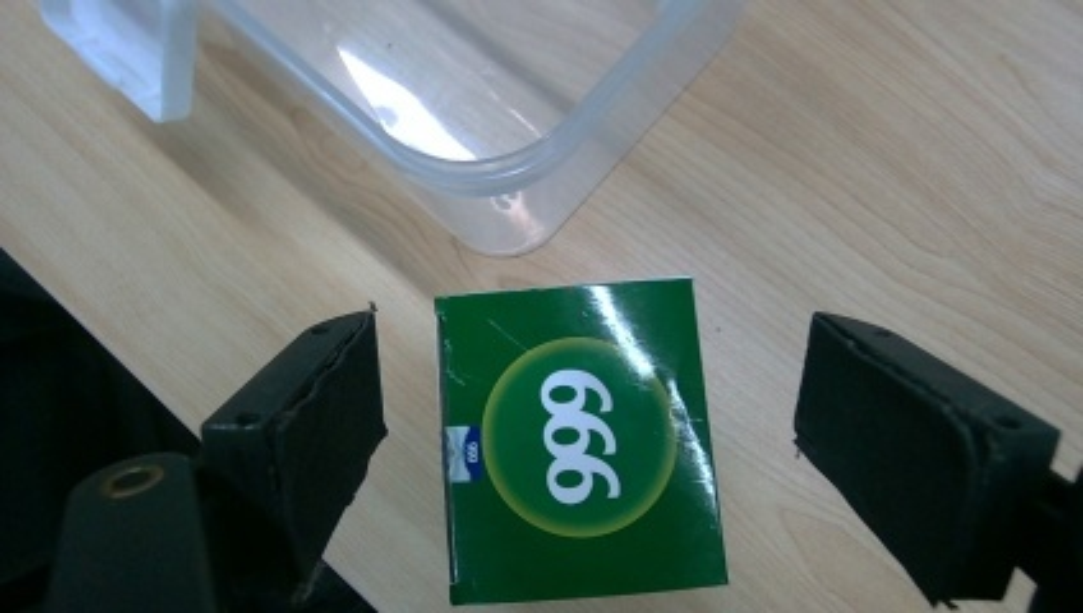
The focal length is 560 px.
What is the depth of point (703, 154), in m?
0.24
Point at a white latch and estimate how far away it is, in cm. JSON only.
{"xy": [128, 37], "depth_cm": 18.6}
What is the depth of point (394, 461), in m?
0.23
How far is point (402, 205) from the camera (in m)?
0.24
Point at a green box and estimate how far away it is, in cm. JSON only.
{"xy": [581, 466], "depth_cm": 14.8}
